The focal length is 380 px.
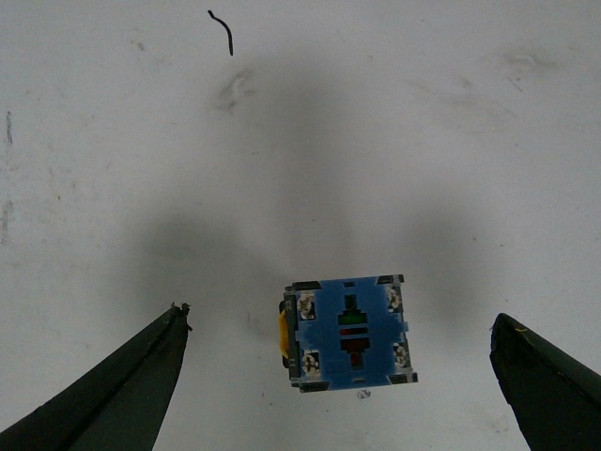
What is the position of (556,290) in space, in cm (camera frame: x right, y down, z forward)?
(12.2, 2.9, 17.8)

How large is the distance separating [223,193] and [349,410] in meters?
0.115

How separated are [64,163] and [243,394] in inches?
5.60

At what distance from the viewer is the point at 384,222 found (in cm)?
18.3

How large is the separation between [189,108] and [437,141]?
5.17 inches

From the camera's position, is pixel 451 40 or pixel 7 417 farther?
pixel 451 40

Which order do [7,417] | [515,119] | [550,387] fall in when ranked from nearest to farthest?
1. [550,387]
2. [7,417]
3. [515,119]

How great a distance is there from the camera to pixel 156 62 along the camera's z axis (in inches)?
7.97

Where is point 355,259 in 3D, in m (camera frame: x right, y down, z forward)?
(0.025, 0.014, 0.178)

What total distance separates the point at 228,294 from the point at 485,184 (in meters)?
0.140

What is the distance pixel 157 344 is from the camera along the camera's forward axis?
0.271ft

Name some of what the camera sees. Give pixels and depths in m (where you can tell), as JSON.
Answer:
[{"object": "small yellow-capped push button", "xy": [347, 345], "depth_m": 0.100}, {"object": "scuffed white table", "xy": [470, 132], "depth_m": 0.199}, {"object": "thin curled black wire scrap", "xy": [230, 38]}]

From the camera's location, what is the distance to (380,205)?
186 mm

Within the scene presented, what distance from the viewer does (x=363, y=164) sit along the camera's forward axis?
0.627 feet

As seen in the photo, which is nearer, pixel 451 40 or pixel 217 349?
pixel 217 349

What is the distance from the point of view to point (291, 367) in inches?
3.98

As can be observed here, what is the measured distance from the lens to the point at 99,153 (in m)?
0.187

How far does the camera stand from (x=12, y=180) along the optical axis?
182 mm
